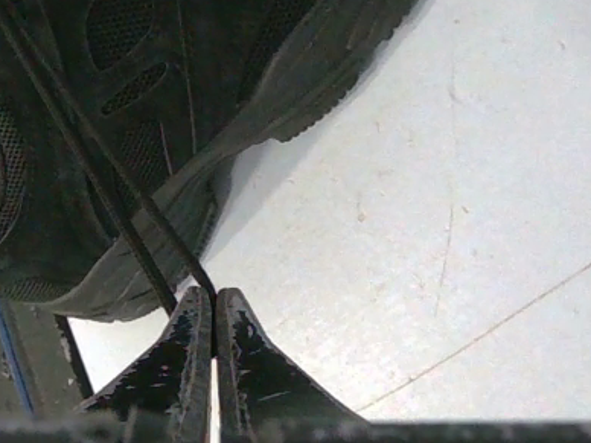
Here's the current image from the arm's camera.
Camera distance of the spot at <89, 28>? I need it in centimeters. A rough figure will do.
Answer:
19 cm
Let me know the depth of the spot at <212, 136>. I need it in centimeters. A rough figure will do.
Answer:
22 cm
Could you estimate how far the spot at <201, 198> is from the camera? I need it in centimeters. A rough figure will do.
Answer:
26 cm
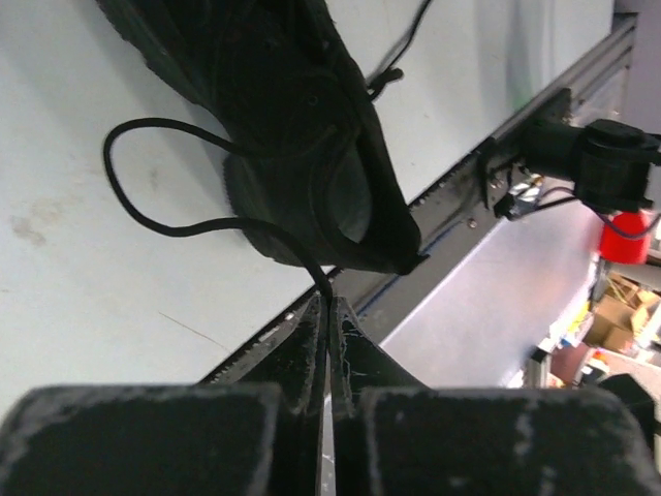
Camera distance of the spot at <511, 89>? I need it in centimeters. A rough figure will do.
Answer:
49 cm
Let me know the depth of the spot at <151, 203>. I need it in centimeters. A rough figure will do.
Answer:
27 cm
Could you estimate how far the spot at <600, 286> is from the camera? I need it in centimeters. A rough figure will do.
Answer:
100 cm
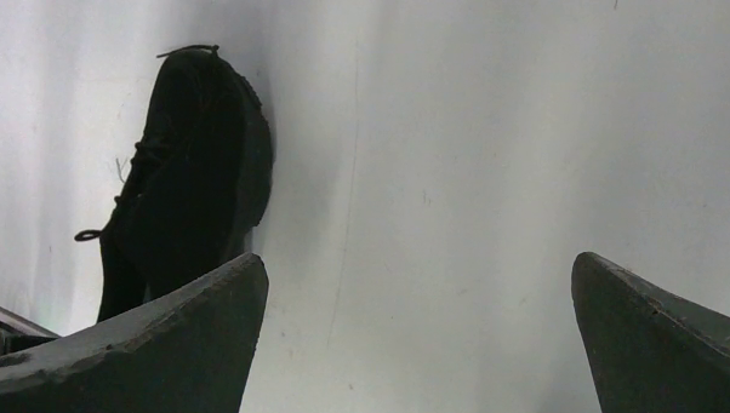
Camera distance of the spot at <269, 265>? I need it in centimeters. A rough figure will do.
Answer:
48 cm
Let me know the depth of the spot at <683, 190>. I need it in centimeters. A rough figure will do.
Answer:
30 cm
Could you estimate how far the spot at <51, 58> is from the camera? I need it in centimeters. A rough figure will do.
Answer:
70 cm
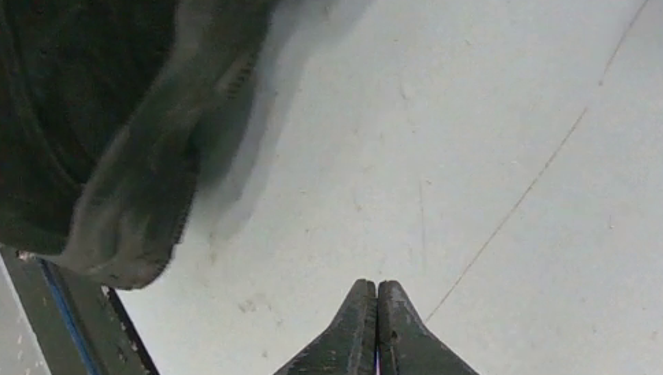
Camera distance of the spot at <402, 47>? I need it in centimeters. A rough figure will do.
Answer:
23 cm
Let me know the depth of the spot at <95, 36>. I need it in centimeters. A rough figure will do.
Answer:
26 cm
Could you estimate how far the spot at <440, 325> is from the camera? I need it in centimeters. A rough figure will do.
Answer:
23 cm
